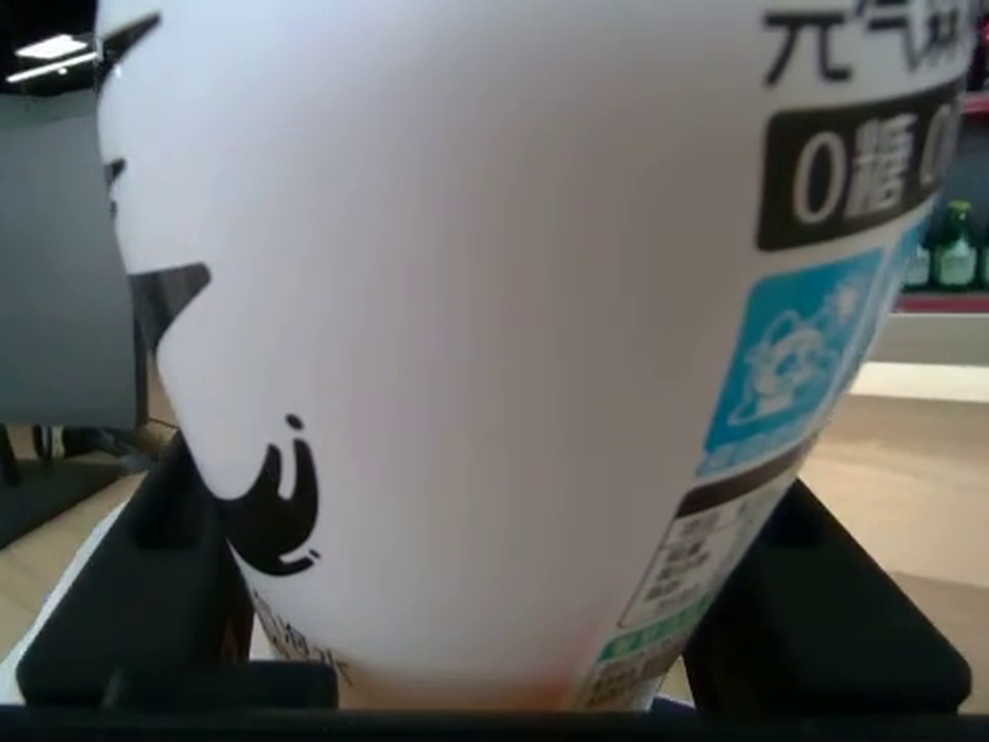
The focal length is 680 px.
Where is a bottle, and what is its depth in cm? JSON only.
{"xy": [530, 328], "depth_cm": 4.9}
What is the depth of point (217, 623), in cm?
7.7
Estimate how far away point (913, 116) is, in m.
0.049
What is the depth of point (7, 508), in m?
0.661
